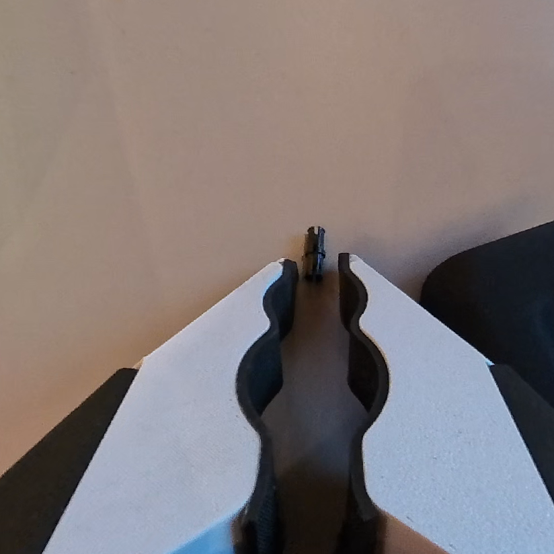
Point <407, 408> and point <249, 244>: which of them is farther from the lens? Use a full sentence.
Between point <407, 408> and point <249, 244>, the greater distance from the camera belongs to point <249, 244>.
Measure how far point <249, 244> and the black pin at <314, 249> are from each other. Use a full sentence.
The actual distance between point <249, 244> and the black pin at <314, 249> is close to 20 mm.
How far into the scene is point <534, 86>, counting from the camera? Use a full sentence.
Point <534, 86> appears at a camera distance of 173 mm.
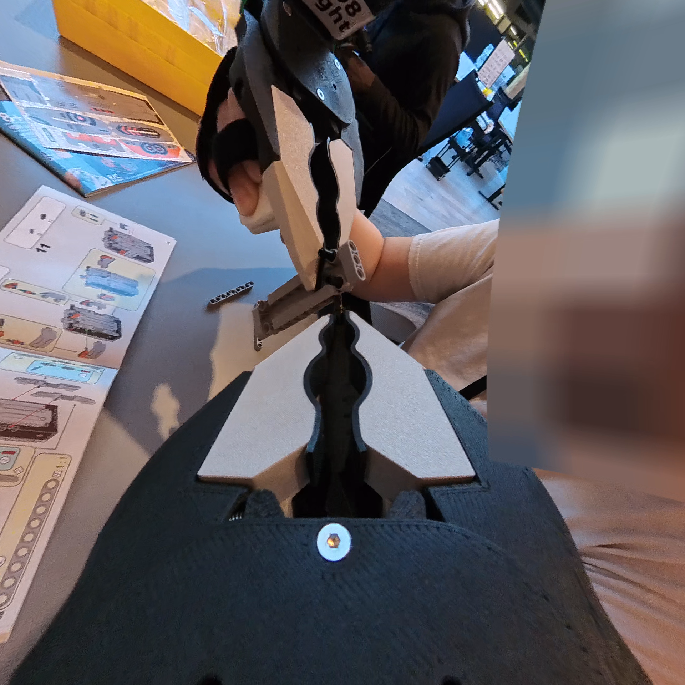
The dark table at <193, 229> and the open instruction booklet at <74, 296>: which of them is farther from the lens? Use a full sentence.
Between the dark table at <193, 229> and the open instruction booklet at <74, 296>, the greater distance from the camera belongs to the dark table.
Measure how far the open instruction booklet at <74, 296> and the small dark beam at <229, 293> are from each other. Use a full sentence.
The actual distance between the open instruction booklet at <74, 296> and the small dark beam at <229, 293> is close to 147 mm.
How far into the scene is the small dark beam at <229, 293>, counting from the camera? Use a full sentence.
The small dark beam at <229, 293> appears at a camera distance of 368 mm.
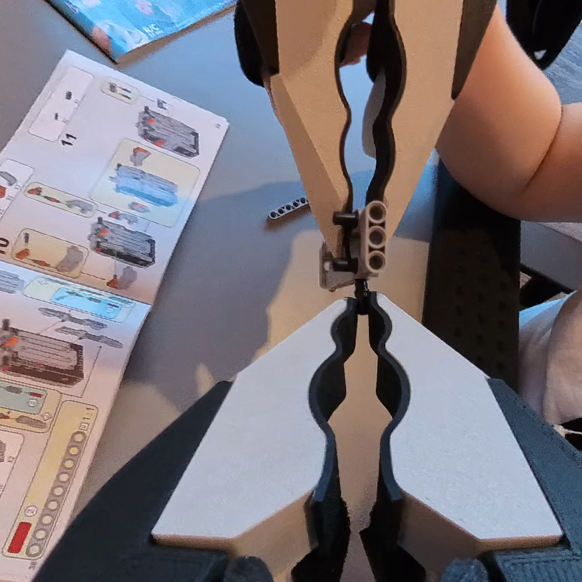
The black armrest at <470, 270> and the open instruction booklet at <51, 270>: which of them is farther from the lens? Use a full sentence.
Between the black armrest at <470, 270> and the open instruction booklet at <51, 270>, the greater distance from the camera belongs to the black armrest.
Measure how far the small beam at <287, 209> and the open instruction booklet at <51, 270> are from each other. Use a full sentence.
The actual distance between the small beam at <287, 209> and the open instruction booklet at <51, 270> is close to 178 mm.
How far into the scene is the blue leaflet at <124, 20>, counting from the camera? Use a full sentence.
The blue leaflet at <124, 20> appears at a camera distance of 417 mm.
